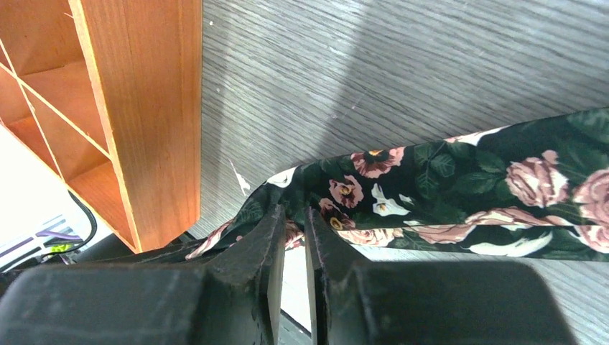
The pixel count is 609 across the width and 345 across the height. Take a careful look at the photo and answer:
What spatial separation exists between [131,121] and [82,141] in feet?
0.37

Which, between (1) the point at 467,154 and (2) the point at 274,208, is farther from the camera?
(2) the point at 274,208

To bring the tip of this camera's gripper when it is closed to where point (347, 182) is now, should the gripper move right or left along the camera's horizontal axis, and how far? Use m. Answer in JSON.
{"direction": "right", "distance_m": 0.021}

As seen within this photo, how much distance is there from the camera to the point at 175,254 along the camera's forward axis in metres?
0.13

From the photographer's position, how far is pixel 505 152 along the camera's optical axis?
8.5 centimetres

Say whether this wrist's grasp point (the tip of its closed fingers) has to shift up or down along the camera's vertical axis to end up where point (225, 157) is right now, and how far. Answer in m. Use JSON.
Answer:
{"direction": "up", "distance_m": 0.029}

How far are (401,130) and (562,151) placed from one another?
1.74 inches

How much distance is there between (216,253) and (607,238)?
0.13 metres

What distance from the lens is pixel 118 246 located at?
266mm

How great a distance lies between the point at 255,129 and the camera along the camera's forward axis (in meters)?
0.15

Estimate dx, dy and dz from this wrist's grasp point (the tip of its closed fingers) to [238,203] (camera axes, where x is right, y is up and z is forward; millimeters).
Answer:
(-36, 1, 43)

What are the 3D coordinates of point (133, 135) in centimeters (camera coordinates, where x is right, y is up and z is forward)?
(-7.5, 1.8, 13.8)

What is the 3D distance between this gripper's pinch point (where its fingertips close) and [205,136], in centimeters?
7.1

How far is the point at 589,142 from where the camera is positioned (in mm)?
74

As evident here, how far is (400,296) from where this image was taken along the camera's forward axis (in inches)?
1.24

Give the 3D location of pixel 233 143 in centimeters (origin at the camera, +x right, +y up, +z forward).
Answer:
(-3.6, 1.7, 16.5)

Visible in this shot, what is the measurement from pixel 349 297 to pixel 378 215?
8.2 centimetres

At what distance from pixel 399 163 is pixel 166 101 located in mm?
107

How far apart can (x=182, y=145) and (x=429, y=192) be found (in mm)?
129

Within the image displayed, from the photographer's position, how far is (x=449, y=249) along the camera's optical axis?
110mm

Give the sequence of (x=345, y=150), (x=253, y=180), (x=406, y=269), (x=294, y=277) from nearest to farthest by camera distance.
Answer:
1. (x=406, y=269)
2. (x=345, y=150)
3. (x=253, y=180)
4. (x=294, y=277)

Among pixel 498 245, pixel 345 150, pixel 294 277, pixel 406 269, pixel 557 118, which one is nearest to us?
pixel 406 269

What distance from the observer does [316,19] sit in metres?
0.10

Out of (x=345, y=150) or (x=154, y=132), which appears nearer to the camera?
(x=345, y=150)

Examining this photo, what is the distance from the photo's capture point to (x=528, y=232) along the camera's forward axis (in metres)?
0.09

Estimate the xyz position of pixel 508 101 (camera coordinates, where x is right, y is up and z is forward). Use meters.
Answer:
(0.057, 0.020, 0.084)
